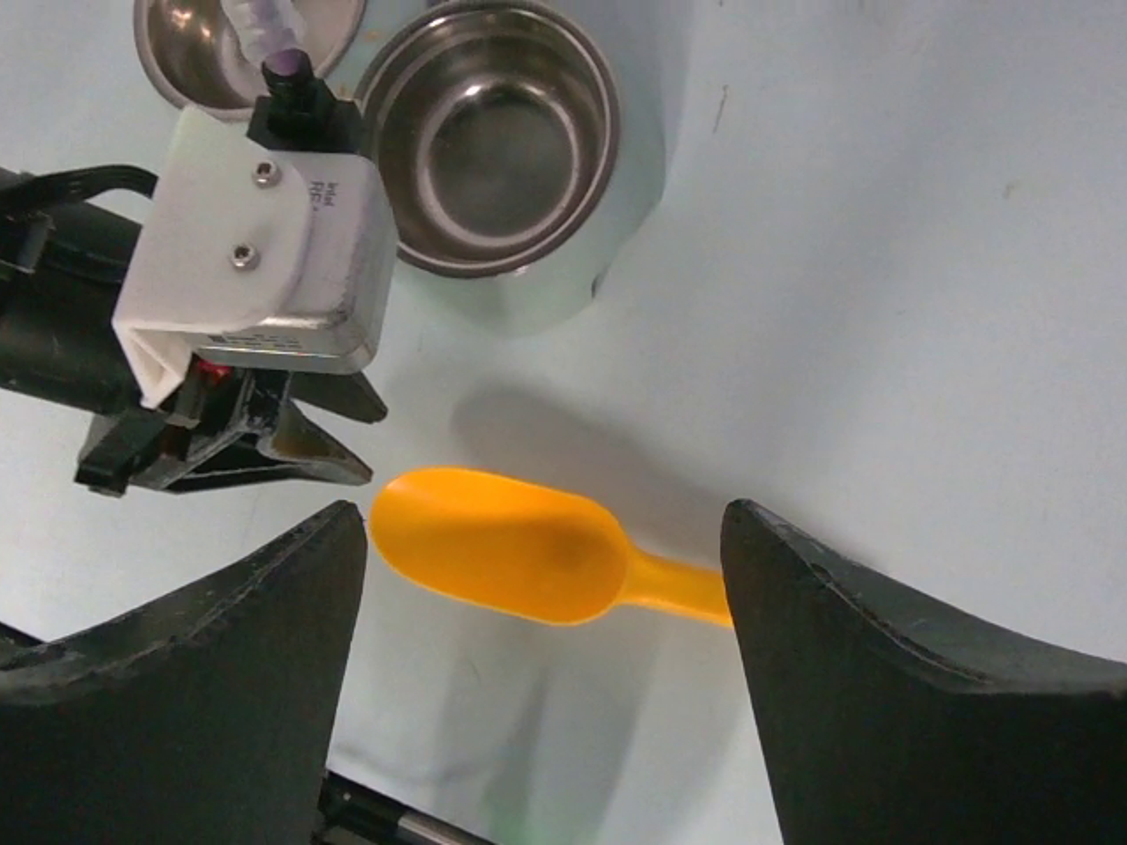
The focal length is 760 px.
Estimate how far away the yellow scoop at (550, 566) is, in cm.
34.5
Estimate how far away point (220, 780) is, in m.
0.085
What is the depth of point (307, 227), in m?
0.148
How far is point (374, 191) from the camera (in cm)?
15.7
